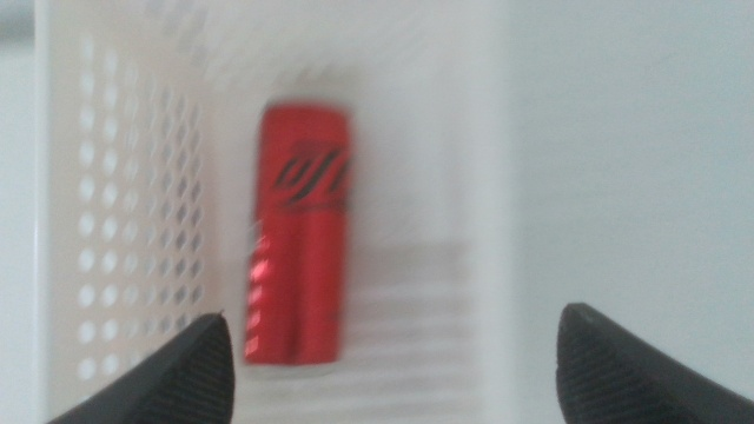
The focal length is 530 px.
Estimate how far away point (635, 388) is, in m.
0.087
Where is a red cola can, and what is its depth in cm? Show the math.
Position in the image: (301, 229)
Opposite edges: (290, 364), (309, 102)
Size in the image = sqrt((309 - 290)**2 + (364 - 102)**2) = 263 px
True size ~ 13.7 cm
Distance from the camera = focal length * true size / size in the image = 530 * 13.7 / 263 = 27.6 cm
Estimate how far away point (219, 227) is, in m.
0.324
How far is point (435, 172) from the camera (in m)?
0.318
